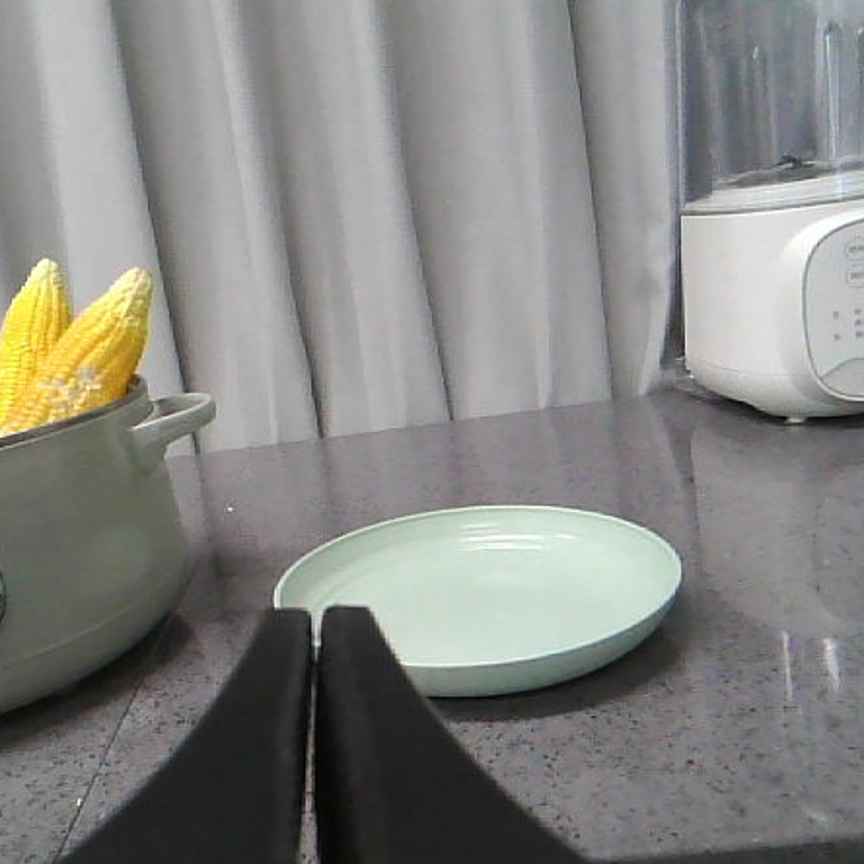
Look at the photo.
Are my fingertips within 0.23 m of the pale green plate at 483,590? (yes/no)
No
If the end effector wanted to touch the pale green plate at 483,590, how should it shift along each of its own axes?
Right: 0.090 m, then down: 0.188 m, then forward: 0.345 m
